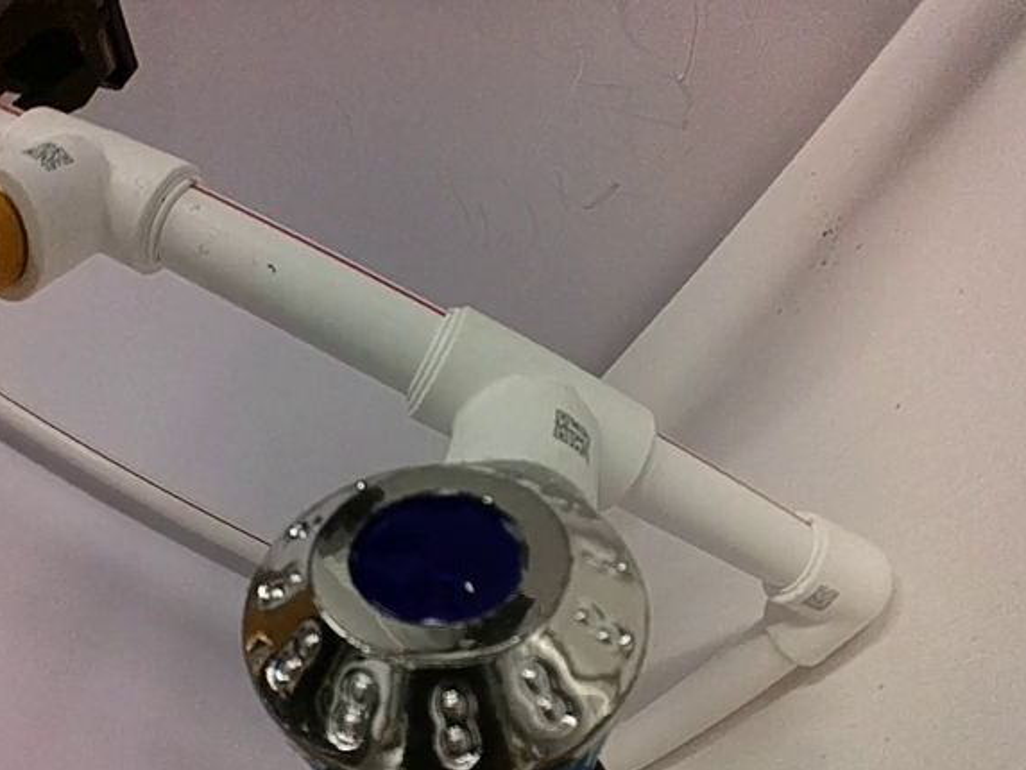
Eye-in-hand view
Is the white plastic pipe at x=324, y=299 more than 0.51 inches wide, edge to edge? Yes.
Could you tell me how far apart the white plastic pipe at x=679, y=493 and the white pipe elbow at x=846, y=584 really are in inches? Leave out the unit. 3.2
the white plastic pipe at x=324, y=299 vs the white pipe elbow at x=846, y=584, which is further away white pipe elbow
